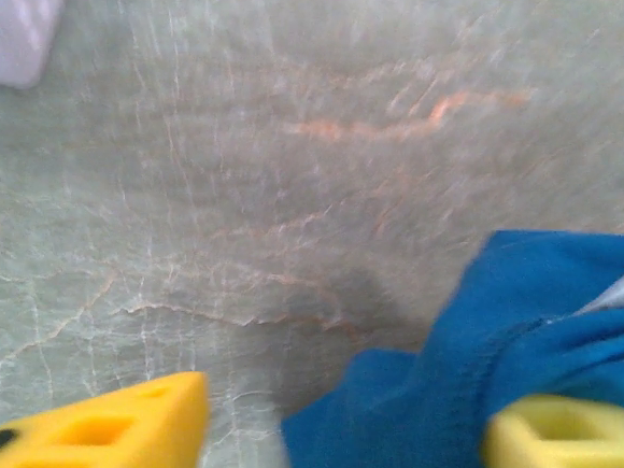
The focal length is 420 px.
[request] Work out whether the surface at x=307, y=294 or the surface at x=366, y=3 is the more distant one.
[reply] surface at x=366, y=3
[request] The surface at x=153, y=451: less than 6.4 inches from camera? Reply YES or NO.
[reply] YES
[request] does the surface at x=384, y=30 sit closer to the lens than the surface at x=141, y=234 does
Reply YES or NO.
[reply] NO
